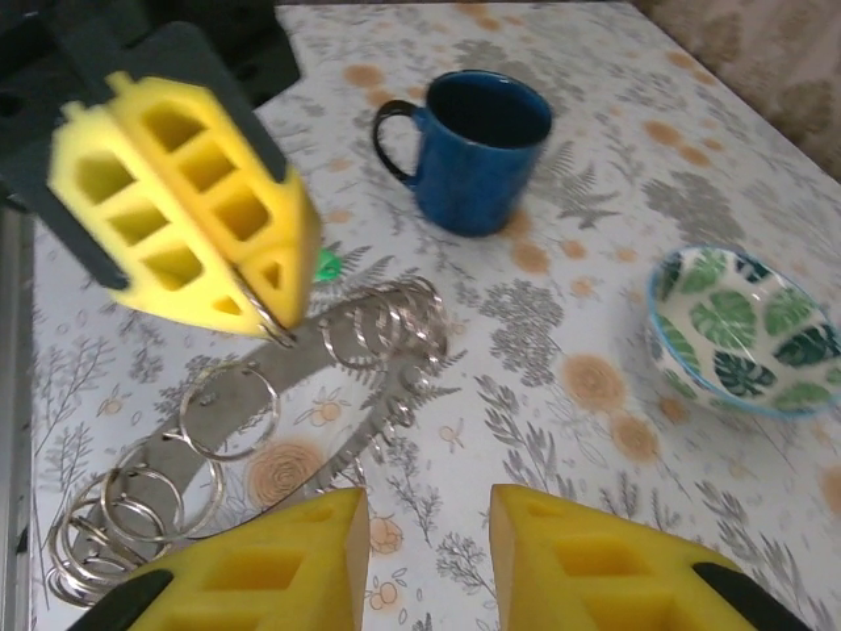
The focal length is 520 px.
<question>What's the grasp width for the blue mug? Use m.</question>
<answer>about 0.108 m</answer>
<question>distance the green-patterned bowl near [743, 329] and the blue mug near [478, 145]
Use m.</question>
<answer>about 0.221 m</answer>
